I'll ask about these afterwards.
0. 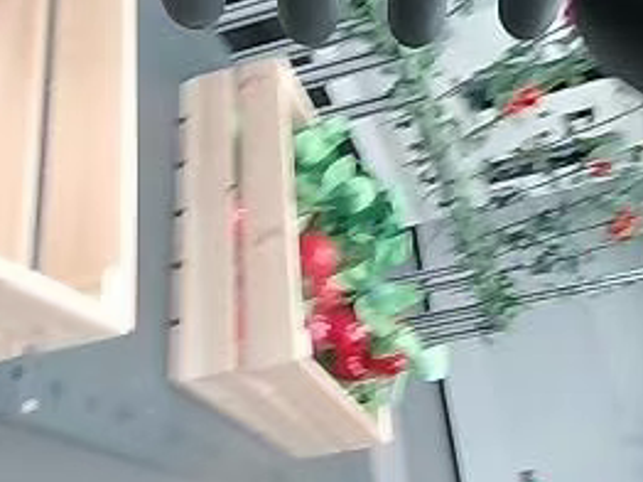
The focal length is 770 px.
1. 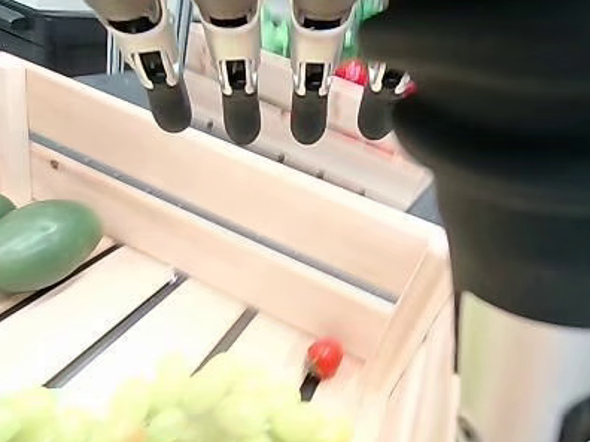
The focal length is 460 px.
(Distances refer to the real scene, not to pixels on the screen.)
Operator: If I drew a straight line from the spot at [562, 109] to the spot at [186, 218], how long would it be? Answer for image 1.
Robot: ~13.3 inches
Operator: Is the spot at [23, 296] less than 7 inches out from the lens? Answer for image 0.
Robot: No
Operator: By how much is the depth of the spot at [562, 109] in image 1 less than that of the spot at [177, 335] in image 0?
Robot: 26.6 inches
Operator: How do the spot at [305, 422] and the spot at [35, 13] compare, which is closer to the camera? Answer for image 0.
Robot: The spot at [35, 13]
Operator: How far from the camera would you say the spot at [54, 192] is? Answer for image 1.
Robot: ~16.0 inches
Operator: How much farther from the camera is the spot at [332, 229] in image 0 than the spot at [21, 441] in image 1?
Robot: 25.6 inches
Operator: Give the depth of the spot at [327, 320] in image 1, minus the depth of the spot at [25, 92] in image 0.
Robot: -4.8 inches
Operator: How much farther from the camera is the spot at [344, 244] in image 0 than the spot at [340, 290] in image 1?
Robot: 20.9 inches
